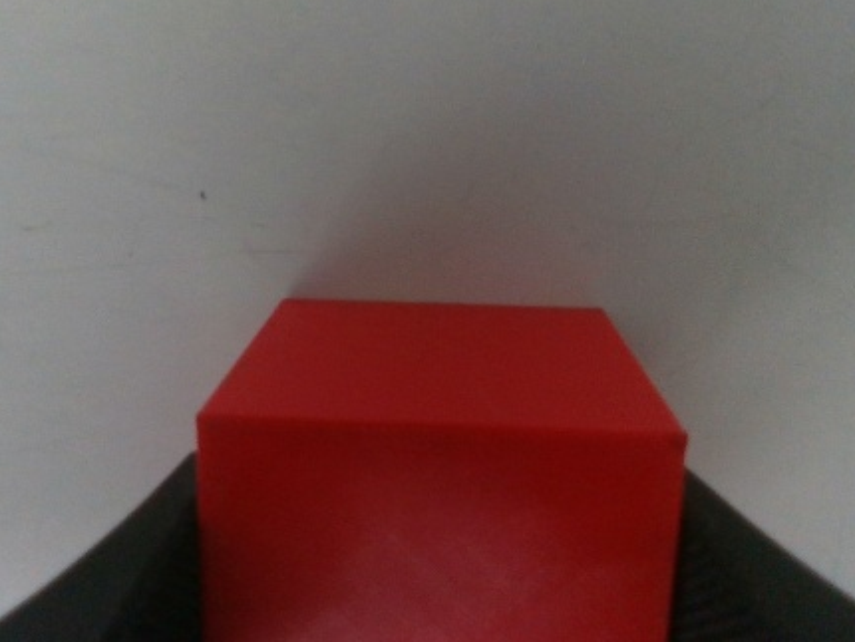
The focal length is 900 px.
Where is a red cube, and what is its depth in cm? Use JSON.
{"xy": [444, 440], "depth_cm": 9.2}
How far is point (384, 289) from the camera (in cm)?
13.8
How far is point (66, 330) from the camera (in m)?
0.144
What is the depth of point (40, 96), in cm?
13.8
